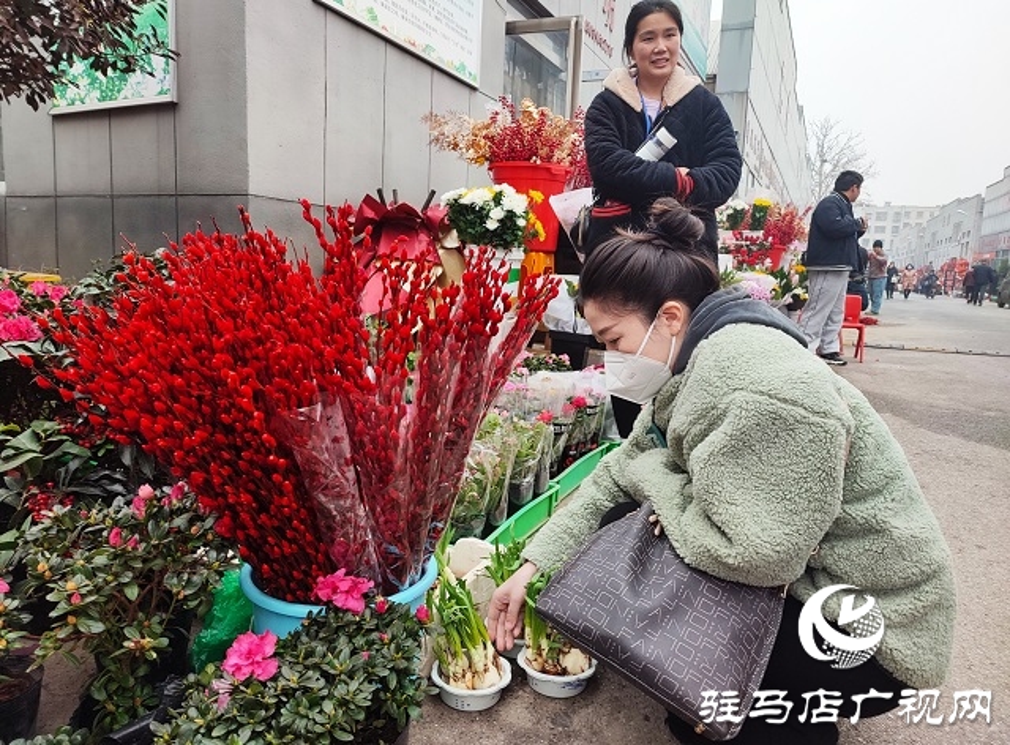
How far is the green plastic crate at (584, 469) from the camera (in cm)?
317.8
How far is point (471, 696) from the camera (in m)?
1.749
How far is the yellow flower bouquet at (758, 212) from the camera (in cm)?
718.4
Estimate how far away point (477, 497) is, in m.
2.357
